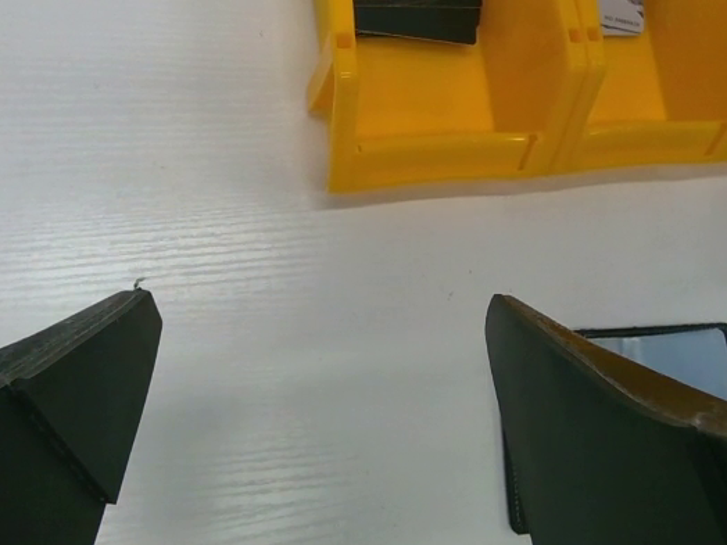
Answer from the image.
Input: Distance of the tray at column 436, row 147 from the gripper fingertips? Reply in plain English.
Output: Measured from the fingertips, the tray at column 436, row 147 is 167 mm away.
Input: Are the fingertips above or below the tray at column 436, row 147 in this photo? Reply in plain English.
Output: The fingertips appear below the tray at column 436, row 147 in the photo.
